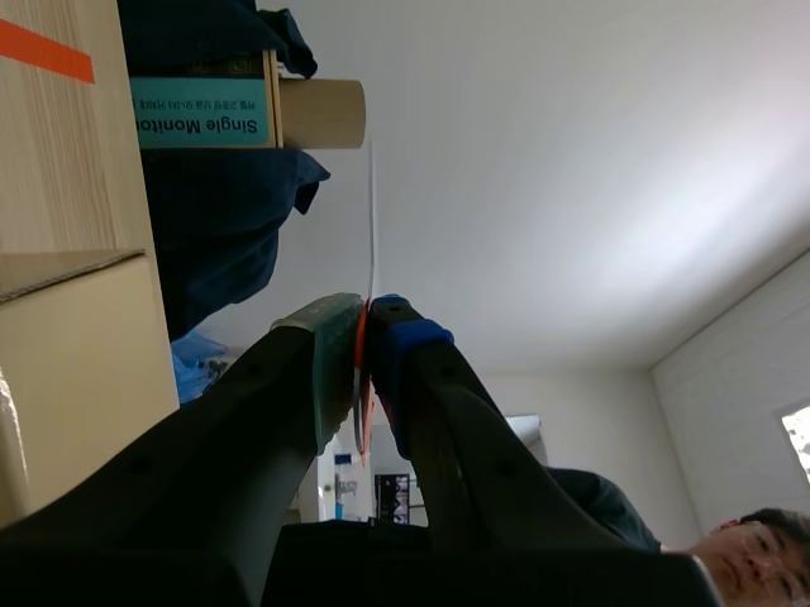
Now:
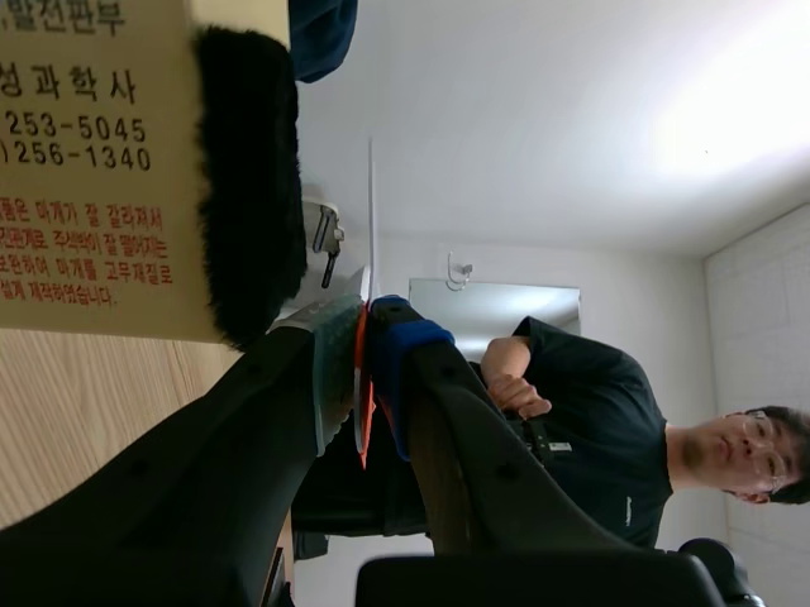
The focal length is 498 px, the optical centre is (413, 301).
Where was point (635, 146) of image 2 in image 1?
[562, 282]
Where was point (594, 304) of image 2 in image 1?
[556, 427]
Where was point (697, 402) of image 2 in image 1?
[677, 515]
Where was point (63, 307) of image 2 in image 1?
out of view
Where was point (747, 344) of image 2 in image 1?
[708, 450]
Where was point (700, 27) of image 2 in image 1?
[593, 189]
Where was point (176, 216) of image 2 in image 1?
out of view
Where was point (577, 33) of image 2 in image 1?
[490, 201]
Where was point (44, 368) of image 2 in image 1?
out of view
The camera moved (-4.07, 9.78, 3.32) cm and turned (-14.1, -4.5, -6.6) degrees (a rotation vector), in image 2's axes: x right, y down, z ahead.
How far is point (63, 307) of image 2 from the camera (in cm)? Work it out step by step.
In image 1: out of view, so can't triangulate
Estimated depth ≈ 16.1 cm
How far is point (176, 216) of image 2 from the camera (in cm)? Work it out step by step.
In image 1: out of view, so can't triangulate
Estimated depth ≈ 14.5 cm
